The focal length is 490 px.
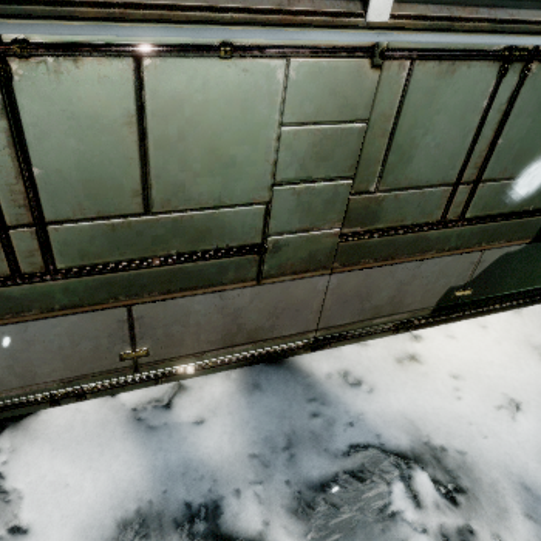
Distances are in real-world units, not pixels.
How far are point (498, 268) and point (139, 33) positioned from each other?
4312mm

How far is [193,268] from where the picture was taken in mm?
3951

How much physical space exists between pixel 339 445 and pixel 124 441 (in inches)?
74.4

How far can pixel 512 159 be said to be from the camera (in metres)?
4.59

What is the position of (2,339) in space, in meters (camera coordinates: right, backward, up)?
(-2.01, -3.66, -0.53)

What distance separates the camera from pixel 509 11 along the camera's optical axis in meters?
4.17

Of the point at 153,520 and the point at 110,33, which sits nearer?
the point at 110,33

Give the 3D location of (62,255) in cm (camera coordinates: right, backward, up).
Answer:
(-143, -346, 8)

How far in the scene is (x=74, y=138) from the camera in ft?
10.1

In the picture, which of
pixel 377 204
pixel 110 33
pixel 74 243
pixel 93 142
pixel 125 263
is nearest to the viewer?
pixel 110 33

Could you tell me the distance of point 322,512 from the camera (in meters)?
3.52

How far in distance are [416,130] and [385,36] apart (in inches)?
28.2

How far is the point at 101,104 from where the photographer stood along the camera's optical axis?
119 inches

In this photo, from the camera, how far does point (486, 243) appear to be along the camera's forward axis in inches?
204

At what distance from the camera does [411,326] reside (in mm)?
5594

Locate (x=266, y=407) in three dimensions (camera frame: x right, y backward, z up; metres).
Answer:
(-0.04, -4.57, -1.32)

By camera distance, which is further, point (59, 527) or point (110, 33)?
point (59, 527)

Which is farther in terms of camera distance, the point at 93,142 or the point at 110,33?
the point at 93,142

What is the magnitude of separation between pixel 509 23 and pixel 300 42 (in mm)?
1924

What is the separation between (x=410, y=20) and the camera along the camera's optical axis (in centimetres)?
382

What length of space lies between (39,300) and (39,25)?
5.67 feet

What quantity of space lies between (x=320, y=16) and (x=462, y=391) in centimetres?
365

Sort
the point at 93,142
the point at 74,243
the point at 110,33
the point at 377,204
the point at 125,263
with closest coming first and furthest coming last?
the point at 110,33 → the point at 93,142 → the point at 74,243 → the point at 125,263 → the point at 377,204
